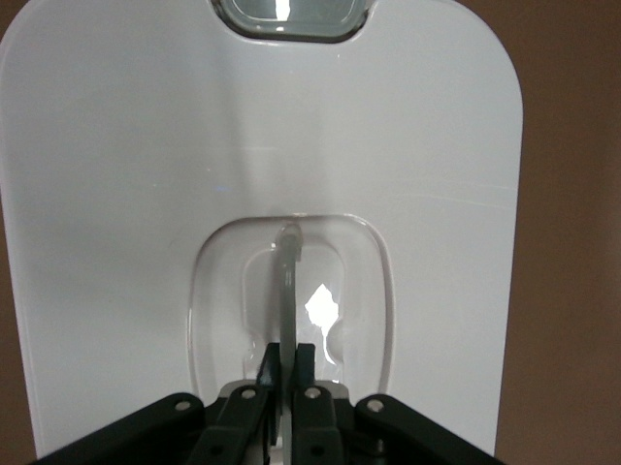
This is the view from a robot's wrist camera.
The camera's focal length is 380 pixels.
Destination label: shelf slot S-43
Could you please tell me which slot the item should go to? Shelf slot S-43
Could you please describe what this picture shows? A black gripper reaches in from the bottom edge toward a clear, glossy plastic piece on a white panel with rounded corners, which sits against a plain brown background.
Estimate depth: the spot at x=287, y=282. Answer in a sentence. The depth is 177 mm.
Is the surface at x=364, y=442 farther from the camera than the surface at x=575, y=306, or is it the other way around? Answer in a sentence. The surface at x=575, y=306 is further away.
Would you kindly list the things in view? In view are a white board-like surface with rounded corners, a clear plastic piece on it, a greyish glossy part at the top, a brown surface and a black gripper.
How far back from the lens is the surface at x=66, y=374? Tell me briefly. Roughly 178 mm.
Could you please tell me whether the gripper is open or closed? The gripper's fingers look nearly closed, with a thin translucent piece between them.
